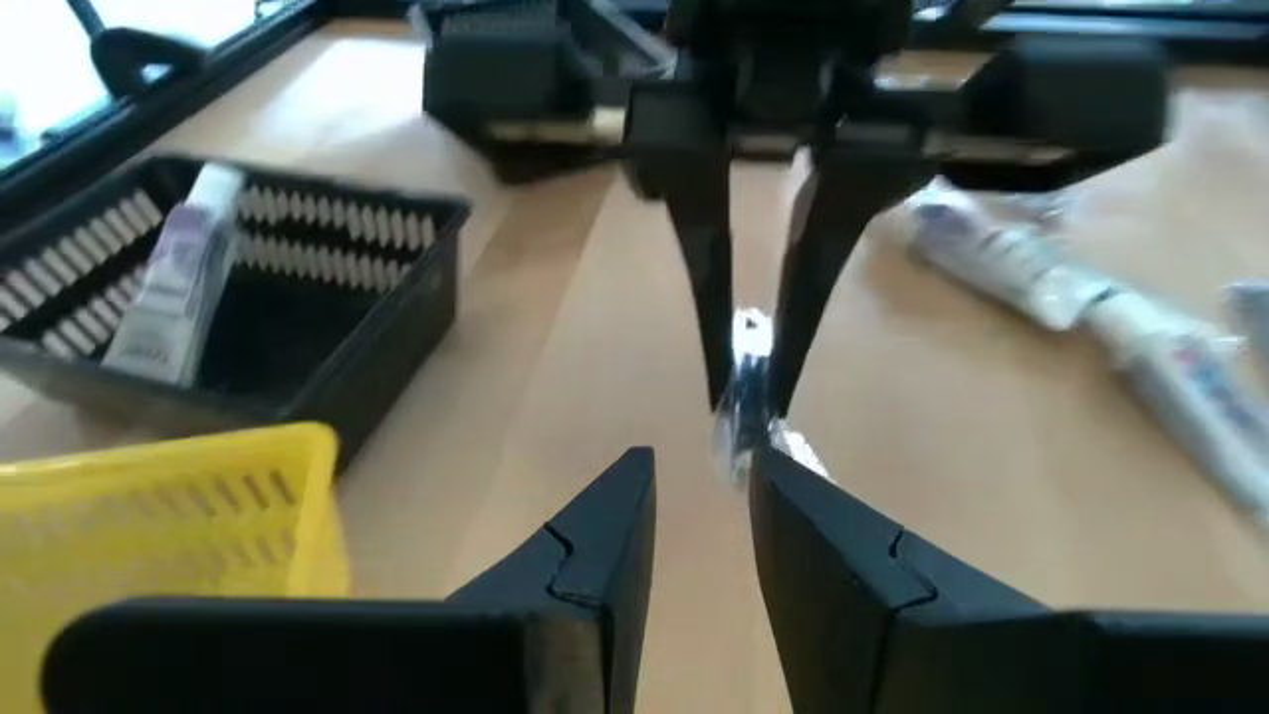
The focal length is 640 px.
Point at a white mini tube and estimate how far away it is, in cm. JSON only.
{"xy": [1170, 365], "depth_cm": 23.0}
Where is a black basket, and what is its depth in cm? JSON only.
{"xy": [332, 320], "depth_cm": 27.4}
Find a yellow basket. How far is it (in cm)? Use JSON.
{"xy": [191, 516], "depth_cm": 17.0}
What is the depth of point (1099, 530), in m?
0.20
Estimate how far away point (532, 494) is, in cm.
21.4
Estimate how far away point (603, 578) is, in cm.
6.3
